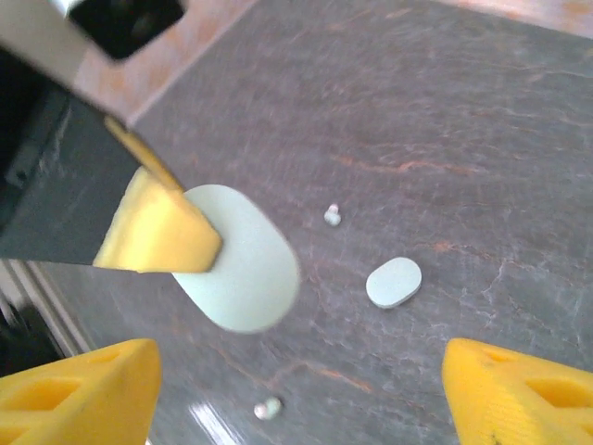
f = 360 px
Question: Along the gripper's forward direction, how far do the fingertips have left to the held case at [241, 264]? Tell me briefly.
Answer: Looks like 4.1 cm.

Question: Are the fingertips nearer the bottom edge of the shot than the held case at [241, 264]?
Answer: Yes.

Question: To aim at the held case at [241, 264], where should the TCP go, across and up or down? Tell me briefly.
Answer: Roughly 2.1 cm left and 0.1 cm up.

